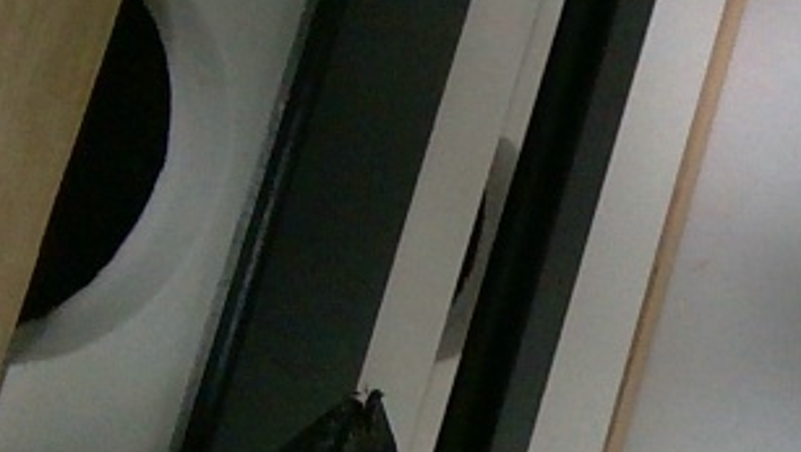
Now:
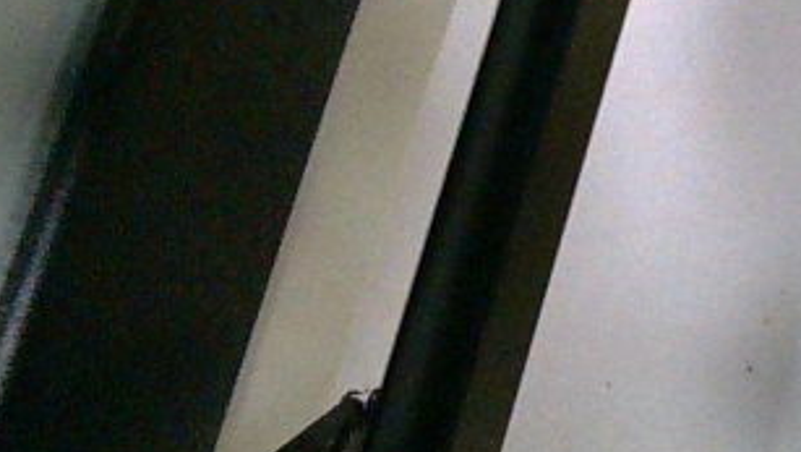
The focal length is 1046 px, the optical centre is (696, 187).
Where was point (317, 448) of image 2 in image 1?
on the gripper
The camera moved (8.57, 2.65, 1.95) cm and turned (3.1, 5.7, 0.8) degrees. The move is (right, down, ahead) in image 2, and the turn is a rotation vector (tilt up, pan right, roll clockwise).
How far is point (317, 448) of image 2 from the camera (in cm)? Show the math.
In image 1: it moves with the camera, so can't triangulate
Depth by eye ≈ 9.2 cm
